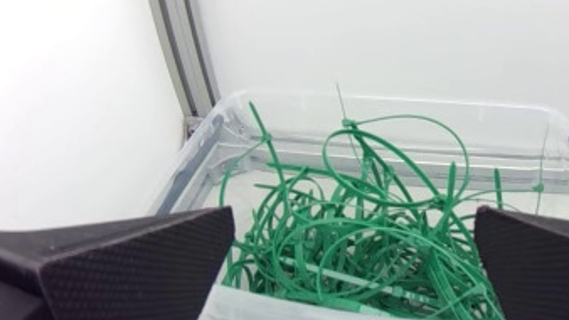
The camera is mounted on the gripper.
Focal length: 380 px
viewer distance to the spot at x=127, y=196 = 40.2 cm.
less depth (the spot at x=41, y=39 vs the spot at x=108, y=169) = The spot at x=41, y=39.
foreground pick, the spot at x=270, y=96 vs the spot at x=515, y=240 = The spot at x=515, y=240.
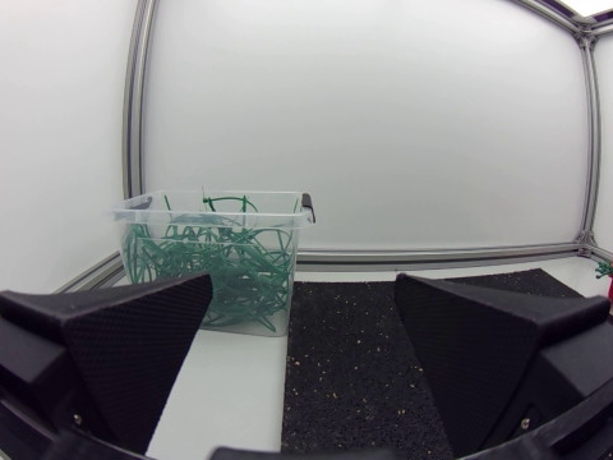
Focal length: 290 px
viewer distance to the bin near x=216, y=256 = 33.3 cm.
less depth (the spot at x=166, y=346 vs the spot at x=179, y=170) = The spot at x=166, y=346.
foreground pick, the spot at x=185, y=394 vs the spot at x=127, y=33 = The spot at x=185, y=394.
